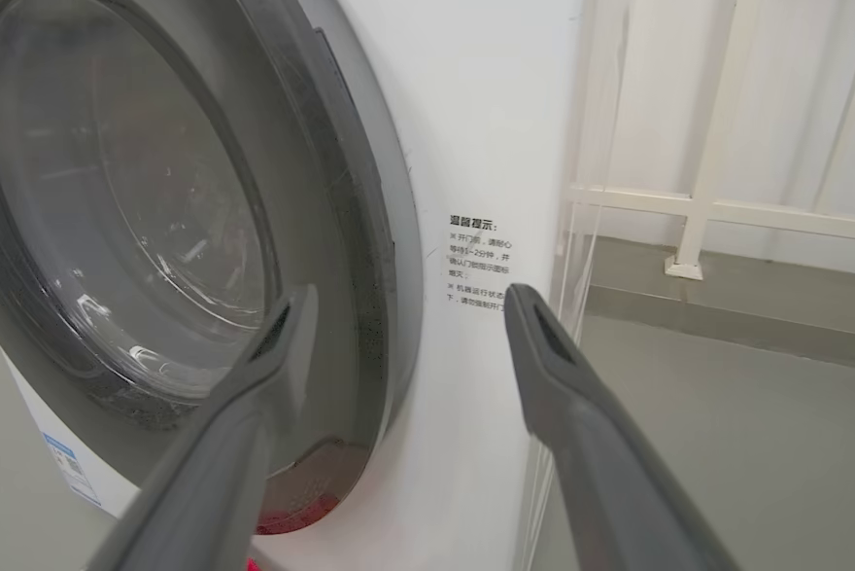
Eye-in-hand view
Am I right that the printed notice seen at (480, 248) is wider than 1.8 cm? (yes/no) yes
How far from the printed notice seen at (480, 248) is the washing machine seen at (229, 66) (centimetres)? 15.4 cm
